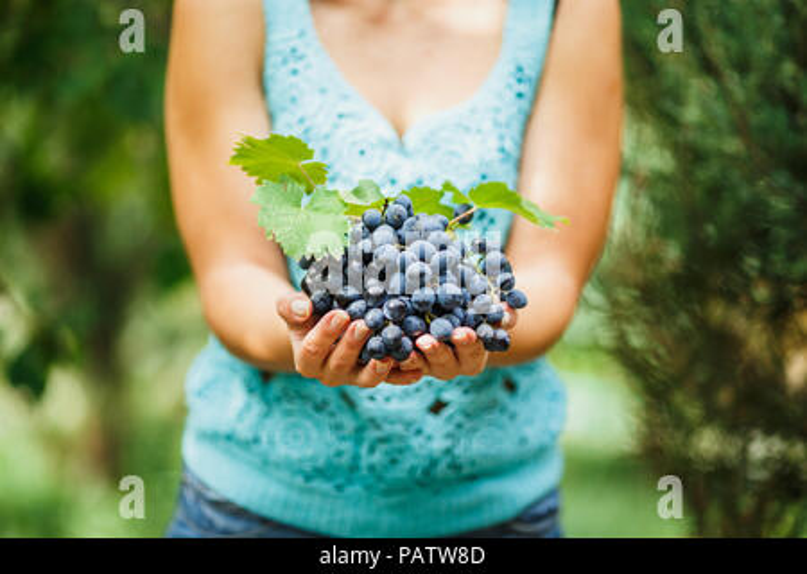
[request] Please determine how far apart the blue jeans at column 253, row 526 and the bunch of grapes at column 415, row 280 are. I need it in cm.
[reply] My estimate is 39.8 centimetres.
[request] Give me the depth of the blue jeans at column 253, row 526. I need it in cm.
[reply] 129.9 centimetres.
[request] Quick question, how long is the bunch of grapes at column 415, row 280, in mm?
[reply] 176 millimetres end to end.
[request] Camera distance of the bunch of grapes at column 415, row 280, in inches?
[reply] I'd say 40.0 inches.
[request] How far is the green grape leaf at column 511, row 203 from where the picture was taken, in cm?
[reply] Looks like 109.4 centimetres.
